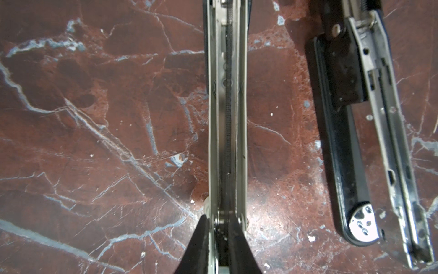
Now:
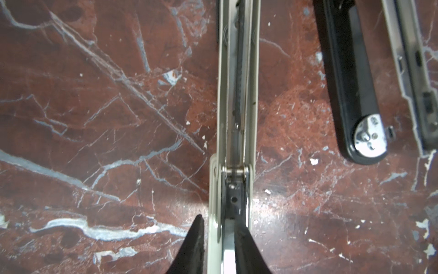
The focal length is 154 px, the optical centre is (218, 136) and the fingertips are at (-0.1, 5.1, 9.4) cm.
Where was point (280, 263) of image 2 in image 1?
out of view
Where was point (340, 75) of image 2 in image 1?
[337, 166]
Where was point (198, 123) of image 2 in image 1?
[202, 202]
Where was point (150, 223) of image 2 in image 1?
out of view
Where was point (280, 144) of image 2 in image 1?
[280, 222]
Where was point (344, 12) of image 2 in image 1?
[342, 113]
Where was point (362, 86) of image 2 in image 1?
[358, 178]
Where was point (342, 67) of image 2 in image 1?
[340, 159]
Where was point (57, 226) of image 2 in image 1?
out of view
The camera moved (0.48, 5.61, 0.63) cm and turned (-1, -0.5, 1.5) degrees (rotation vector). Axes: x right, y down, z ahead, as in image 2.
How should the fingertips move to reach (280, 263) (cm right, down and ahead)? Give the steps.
Match in image 1: out of view, so can't triangulate
Depth by eye ≈ 13.0 cm
Right of the camera ≈ 5.2 cm
Down from the camera ≈ 10.1 cm
Offset = (right, down, depth) − fingertips = (5.2, 10.1, 13.0) − (-0.1, 5.1, 9.4) = (5.3, 5.0, 3.6) cm
Would closing now pinch that exact spot? no
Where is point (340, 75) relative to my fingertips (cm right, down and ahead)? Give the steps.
Match in image 1: (337, 166)
Lens distortion: small
With the camera's turn undone = (337, 166) rotated by (1, 0.5, -1.5) degrees = (340, 160)
Parallax in y = 160 − 75 = 85 px
Pixels from centre = 160 − 136 = 24 px
Depth = (focal length × move down − pixels from centre × move ahead) ÷ parallax = (154 × 5.61 − 24 × 0.63) ÷ 85 = (863.94 − 15.12) ÷ 85 = 848.82 ÷ 85 = 10.0 cm
Right of the camera ≈ 8.0 cm
Down from the camera ≈ -3.7 cm
Offset = (right, down, depth) − fingertips = (8.0, -3.7, 10.0) − (-0.1, 5.1, 9.4) = (8.1, -8.8, 0.6) cm
Would closing now pinch that exact spot? no
